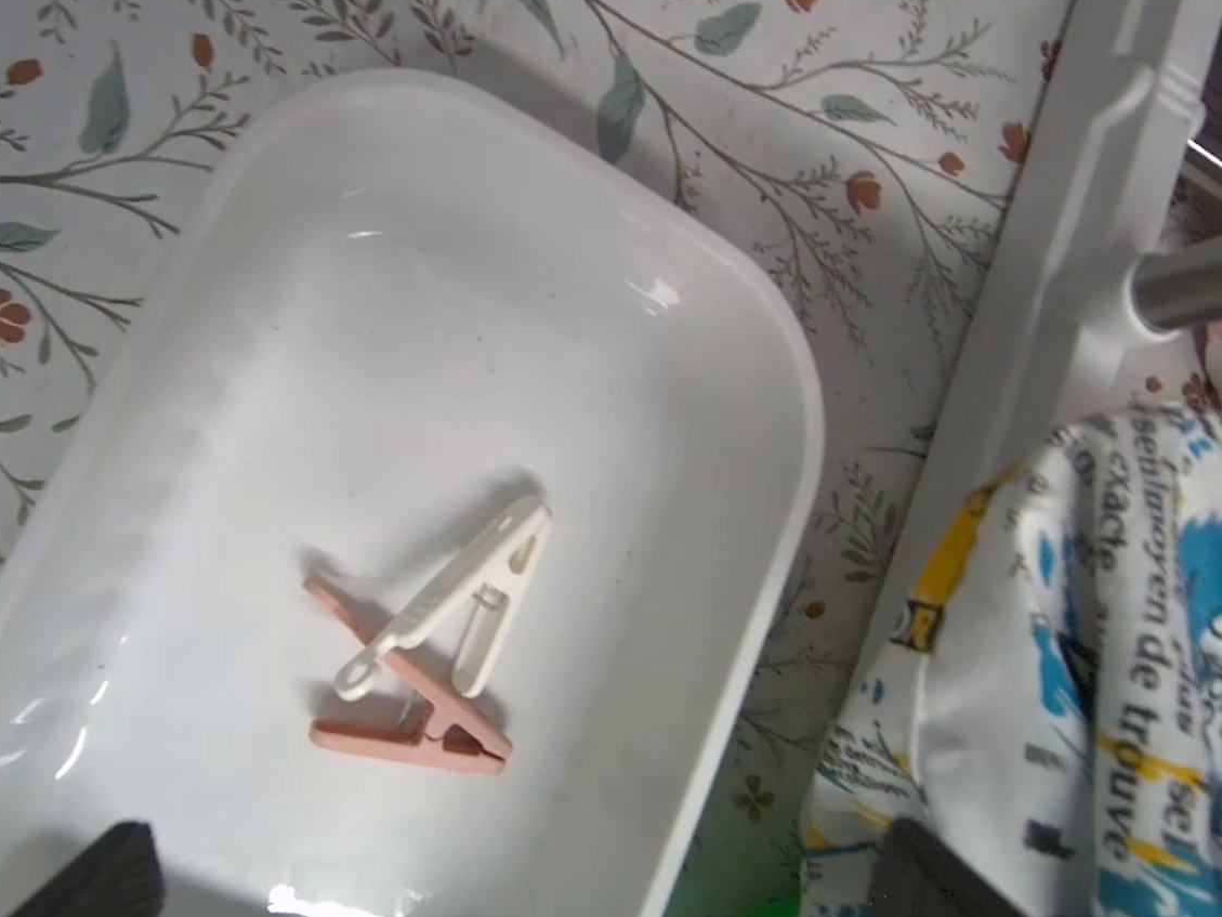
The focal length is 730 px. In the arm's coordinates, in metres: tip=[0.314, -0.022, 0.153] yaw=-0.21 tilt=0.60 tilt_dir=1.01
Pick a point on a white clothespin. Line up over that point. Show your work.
White clothespin: at (450, 586)
Going straight down, the gripper lands at: (418, 671)
Gap right in the picture ~ 0.010 m
Gap up in the picture ~ 0.022 m
Picture right, in the arm's axes = (cos(yaw), sin(yaw)) = (cos(-0.21), sin(-0.21)) = (0.978, -0.208)
Picture up, in the arm's axes = (-sin(yaw), cos(yaw)) = (0.208, 0.978)
Move = gap right * picture right + gap up * picture up = 0.010 * (0.978, -0.208) + 0.022 * (0.208, 0.978) = (0.014, 0.019) m
Goal = tip + move = (0.314, -0.022) + (0.014, 0.019) = (0.328, -0.003) m
Length of the move = sqrt(0.014**2 + 0.019**2) = 0.024 m
Lined up before the move (within 0.02 m)? 0.024 >= 0.02, so no
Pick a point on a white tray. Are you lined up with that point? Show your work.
White tray: at (767, 337)
Going straight down, the gripper lands at: (418, 671)
Gap right in the picture ~ 0.087 m
Gap up in the picture ~ 0.085 m
Picture right, in the arm's axes = (cos(yaw), sin(yaw)) = (cos(-0.21), sin(-0.21)) = (0.978, -0.208)
Picture up, in the arm's axes = (-sin(yaw), cos(yaw)) = (0.208, 0.978)
Move = gap right * picture right + gap up * picture up = 0.087 * (0.978, -0.208) + 0.085 * (0.208, 0.978) = (0.103, 0.065) m
Goal = tip + move = (0.314, -0.022) + (0.103, 0.065) = (0.417, 0.043) m
Length of the move = sqrt(0.103**2 + 0.065**2) = 0.122 m
Lined up (within 0.02 m)? 0.122 >= 0.02, so no
